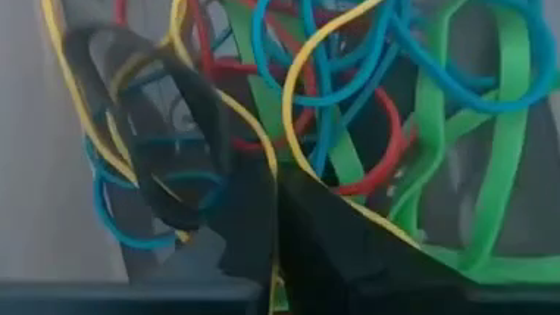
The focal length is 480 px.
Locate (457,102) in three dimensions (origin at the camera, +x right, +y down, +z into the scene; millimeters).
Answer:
(42, -14, 121)

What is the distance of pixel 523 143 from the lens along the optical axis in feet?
0.43

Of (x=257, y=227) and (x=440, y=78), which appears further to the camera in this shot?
(x=440, y=78)

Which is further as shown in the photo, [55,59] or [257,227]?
[55,59]

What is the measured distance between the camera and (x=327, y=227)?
0.08 metres

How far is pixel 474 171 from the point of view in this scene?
5.17 inches

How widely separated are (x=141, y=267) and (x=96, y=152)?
0.03 metres

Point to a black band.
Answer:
[119, 94]

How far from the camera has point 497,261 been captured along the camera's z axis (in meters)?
0.13

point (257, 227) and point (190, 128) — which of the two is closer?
point (257, 227)

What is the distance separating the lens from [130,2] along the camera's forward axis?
0.397ft

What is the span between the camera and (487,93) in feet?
0.42

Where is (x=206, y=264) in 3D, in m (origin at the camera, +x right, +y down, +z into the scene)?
(-0.010, 0.014, 0.063)

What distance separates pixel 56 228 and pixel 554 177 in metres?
0.13

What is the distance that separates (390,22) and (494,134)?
0.04m

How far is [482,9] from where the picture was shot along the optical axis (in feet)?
0.42

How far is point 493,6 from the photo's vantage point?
0.12m

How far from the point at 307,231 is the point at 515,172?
0.07 meters
